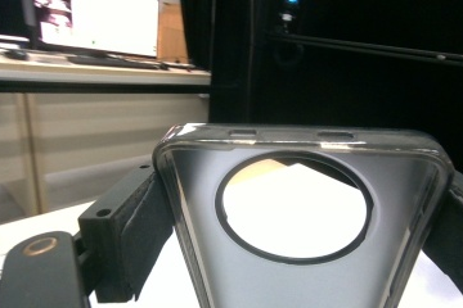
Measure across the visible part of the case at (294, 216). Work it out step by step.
Actual span: about 7.3 cm
Opposite edges: (175, 216), (434, 216)
Span in pixels = 434 - 175 = 259 px
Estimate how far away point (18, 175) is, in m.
1.22
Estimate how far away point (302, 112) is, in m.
1.55
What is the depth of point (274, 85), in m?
1.64
